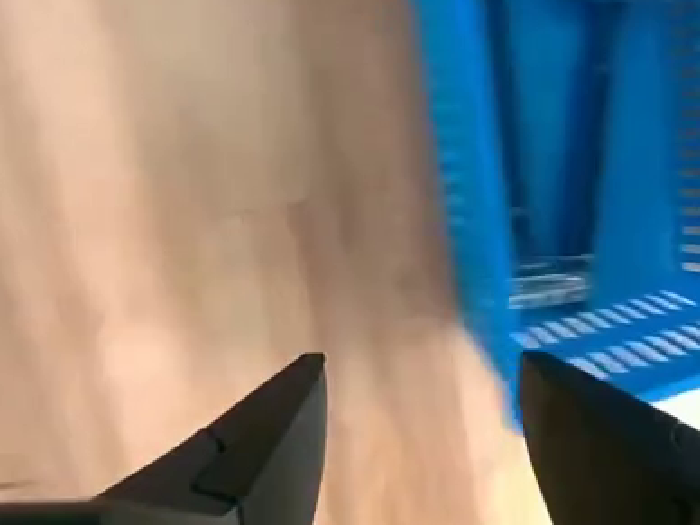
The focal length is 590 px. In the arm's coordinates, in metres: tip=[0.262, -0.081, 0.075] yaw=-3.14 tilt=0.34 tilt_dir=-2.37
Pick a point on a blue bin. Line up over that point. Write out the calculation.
Blue bin: at (635, 163)
Spot straight below the gripper: (337, 294)
Gap right in the image ≈ 0.111 m
Gap up in the image ≈ 0.046 m
Image right, in the arm's axes = (cos(yaw), sin(yaw)) = (cos(-3.14), sin(-3.14)) = (-1.000, -0.002)
Image up, in the arm's axes = (-sin(yaw), cos(yaw)) = (0.002, -1.000)
Move = gap right × image right + gap up × image up = 0.111 × (-1.000, -0.002) + 0.046 × (0.002, -1.000) = (-0.111, -0.046) m
Goal = tip + move = (0.262, -0.081) + (-0.111, -0.046) = (0.151, -0.127) m
Distance to move = √((-0.111)² + (-0.046)²) = 0.120 m
Lined up before moving (within 0.02 m)? 0.120 ≥ 0.02, so no
